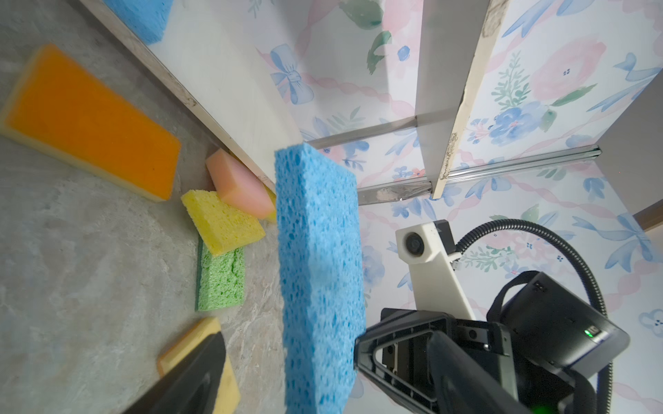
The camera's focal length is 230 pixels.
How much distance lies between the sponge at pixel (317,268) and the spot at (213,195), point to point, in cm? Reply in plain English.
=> roughly 24.2 centimeters
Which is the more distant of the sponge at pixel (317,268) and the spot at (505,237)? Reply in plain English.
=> the spot at (505,237)
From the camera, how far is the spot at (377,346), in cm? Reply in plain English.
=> It's 15.5 centimeters away.
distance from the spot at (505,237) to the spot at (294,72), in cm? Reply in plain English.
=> 78.7 centimeters
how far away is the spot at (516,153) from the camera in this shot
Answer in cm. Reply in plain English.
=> It's roughly 79.4 centimeters from the lens.
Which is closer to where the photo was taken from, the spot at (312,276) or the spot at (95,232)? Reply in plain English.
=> The spot at (312,276) is nearer the lens.
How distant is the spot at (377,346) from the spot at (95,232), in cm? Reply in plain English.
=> About 24.2 centimeters.
